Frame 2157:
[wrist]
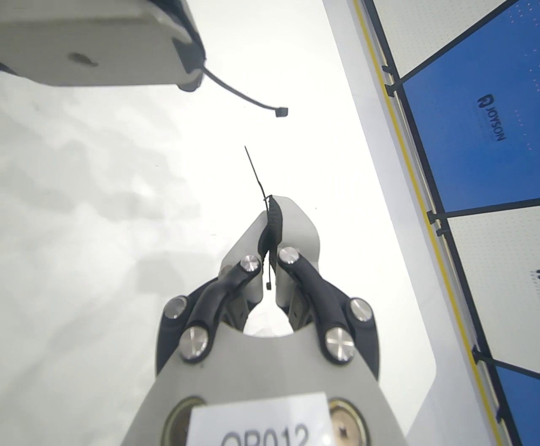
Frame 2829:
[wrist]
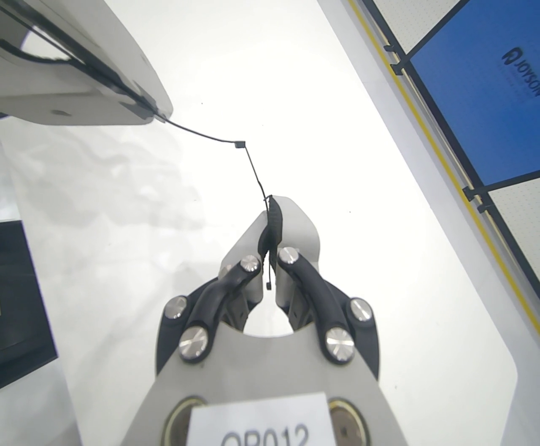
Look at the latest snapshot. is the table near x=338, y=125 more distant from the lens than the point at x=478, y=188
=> no
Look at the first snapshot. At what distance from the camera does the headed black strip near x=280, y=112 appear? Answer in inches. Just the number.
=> 12.9
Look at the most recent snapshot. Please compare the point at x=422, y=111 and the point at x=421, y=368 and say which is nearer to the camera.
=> point at x=421, y=368
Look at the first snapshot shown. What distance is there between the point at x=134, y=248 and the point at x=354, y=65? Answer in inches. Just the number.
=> 100.5
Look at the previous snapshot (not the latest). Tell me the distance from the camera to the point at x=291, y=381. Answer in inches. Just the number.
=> 2.0
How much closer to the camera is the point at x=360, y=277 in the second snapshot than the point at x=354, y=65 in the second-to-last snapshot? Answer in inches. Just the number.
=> 65.9
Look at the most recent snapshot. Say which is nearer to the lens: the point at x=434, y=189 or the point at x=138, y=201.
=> point at x=138, y=201
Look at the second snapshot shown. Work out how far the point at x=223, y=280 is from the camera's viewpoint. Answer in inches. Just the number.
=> 2.9
